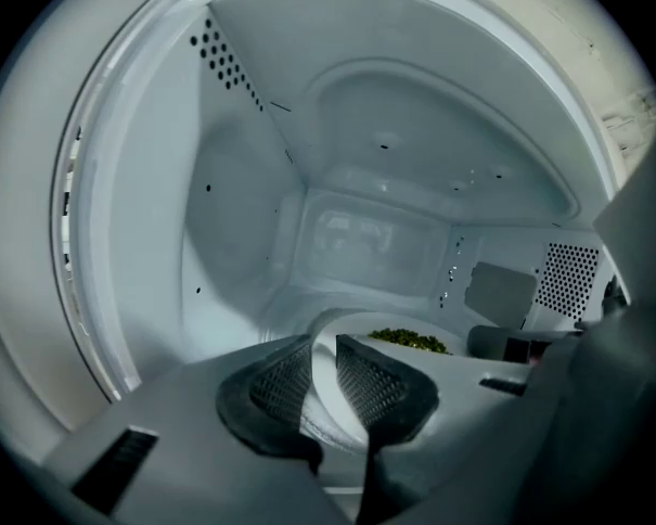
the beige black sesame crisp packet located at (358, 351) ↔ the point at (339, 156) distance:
no beige black sesame crisp packet in view
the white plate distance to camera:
13 cm
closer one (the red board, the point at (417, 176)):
not in this picture
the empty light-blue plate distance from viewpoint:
empty light-blue plate not found
